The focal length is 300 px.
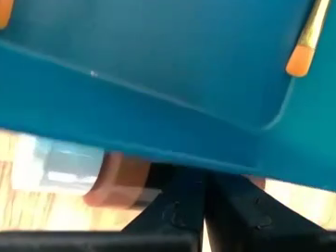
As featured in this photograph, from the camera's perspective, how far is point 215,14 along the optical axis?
0.388ft

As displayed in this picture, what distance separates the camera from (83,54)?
0.324 ft

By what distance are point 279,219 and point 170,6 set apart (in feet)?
0.268

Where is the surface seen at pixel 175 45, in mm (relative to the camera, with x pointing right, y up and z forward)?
(3, 31, 114)

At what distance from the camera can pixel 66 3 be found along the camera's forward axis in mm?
92

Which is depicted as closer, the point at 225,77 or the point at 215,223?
the point at 215,223

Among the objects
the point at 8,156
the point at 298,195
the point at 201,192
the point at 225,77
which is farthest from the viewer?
the point at 298,195

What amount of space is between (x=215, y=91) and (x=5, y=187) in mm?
87

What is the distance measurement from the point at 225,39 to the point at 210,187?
67mm

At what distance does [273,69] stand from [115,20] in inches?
3.10

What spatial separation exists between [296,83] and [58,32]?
0.111 m

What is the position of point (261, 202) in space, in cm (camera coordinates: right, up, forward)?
(2.2, -1.8, 7.0)

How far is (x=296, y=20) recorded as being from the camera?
0.457 feet

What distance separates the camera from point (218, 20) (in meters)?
0.120

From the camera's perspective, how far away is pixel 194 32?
116 millimetres

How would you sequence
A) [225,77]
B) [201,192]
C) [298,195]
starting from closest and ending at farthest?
[201,192] < [225,77] < [298,195]

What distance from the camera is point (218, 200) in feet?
0.262

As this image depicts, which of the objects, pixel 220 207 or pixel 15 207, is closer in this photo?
pixel 220 207

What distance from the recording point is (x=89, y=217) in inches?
4.90

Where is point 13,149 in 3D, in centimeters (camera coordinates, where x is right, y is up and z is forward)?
(-5.2, -0.8, 10.2)

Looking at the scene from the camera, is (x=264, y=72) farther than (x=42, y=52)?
Yes

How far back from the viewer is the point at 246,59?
0.430ft

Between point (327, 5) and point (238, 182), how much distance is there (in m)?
0.112
